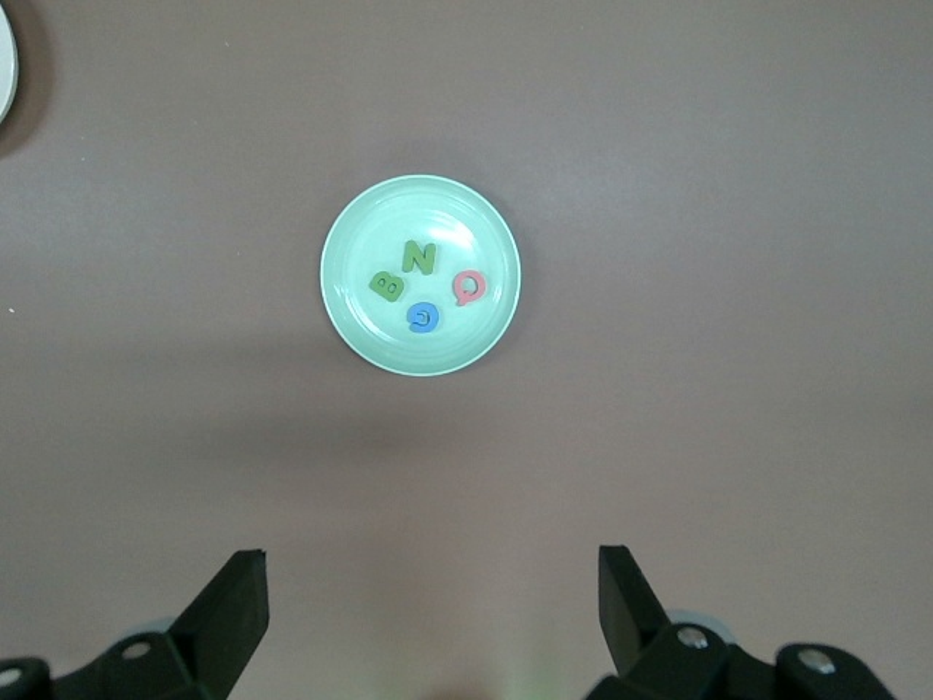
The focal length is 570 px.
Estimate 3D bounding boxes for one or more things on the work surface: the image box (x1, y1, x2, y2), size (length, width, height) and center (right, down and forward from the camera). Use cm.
- mint green plate: [321, 175, 520, 376], [19.3, 19.3, 2.1], [-4.5, -7.4, 57.2] cm

